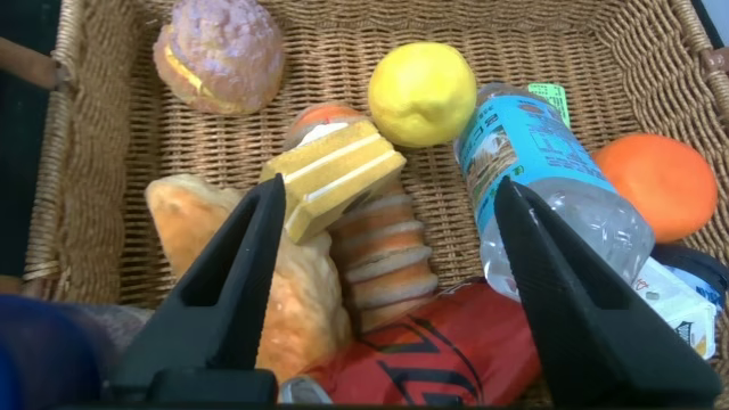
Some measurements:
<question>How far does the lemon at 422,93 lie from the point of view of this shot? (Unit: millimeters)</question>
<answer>The camera is 203 millimeters from the lemon at 422,93.</answer>
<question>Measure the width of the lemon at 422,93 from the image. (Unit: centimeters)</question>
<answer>Looks like 6.3 centimeters.</answer>
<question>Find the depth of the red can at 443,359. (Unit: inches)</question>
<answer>Around 5.6 inches.</answer>
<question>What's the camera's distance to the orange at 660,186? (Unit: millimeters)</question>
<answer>That's 220 millimeters.</answer>
